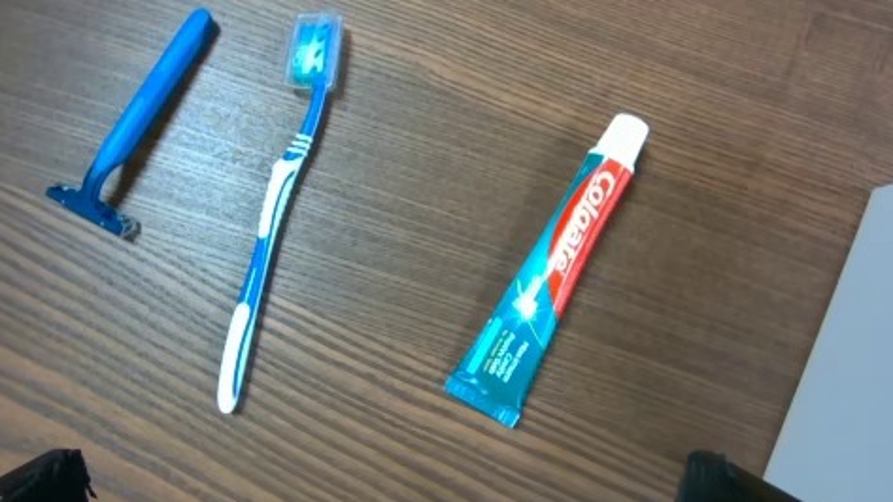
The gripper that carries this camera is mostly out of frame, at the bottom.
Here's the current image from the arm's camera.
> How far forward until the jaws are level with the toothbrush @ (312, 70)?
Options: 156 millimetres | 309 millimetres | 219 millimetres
219 millimetres
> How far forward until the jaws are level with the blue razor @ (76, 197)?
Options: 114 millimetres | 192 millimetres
192 millimetres
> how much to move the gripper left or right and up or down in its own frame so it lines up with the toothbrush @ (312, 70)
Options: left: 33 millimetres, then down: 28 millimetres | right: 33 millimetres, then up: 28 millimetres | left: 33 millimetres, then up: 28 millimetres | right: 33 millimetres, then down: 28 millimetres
left: 33 millimetres, then up: 28 millimetres
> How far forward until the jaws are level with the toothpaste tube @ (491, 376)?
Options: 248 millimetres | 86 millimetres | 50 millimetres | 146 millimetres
146 millimetres
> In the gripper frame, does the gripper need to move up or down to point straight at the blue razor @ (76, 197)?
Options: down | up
down
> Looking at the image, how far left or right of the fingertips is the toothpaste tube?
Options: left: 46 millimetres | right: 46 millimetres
right: 46 millimetres
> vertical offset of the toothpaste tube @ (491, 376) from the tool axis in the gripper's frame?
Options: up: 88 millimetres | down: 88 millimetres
down: 88 millimetres
